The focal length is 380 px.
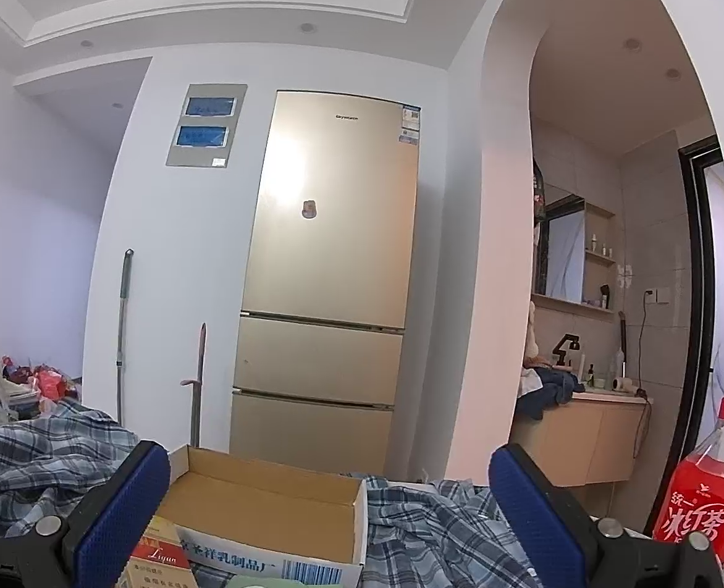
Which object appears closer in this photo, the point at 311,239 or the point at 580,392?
the point at 311,239

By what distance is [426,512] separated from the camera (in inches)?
14.50

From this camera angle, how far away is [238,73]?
5.665 ft

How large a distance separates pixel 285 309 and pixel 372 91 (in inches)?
52.37

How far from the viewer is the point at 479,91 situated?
141.0cm

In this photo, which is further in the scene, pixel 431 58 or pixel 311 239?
pixel 431 58

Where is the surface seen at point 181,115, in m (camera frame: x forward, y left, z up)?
(1.671, 0.910, 0.962)

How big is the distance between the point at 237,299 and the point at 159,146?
36.48 inches

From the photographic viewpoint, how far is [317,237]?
1.190 meters

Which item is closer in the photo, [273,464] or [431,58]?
[273,464]

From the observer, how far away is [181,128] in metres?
1.666

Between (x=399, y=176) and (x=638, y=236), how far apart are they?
5.251ft

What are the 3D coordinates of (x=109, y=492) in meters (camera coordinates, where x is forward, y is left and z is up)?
(0.064, 0.058, -0.045)

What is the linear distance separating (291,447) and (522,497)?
3.811 feet

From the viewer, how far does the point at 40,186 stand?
221.6 centimetres

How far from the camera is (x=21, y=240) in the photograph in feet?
6.927

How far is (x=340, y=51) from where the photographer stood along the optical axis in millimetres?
1805

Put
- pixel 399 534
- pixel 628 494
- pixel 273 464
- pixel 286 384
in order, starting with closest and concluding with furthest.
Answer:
1. pixel 399 534
2. pixel 273 464
3. pixel 286 384
4. pixel 628 494

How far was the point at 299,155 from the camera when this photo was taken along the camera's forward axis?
1.205 m

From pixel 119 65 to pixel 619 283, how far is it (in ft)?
10.857

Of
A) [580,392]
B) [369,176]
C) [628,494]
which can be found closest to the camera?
[369,176]

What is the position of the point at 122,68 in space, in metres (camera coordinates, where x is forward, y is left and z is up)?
(1.766, 1.468, 1.521)

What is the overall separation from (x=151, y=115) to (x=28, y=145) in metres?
1.542
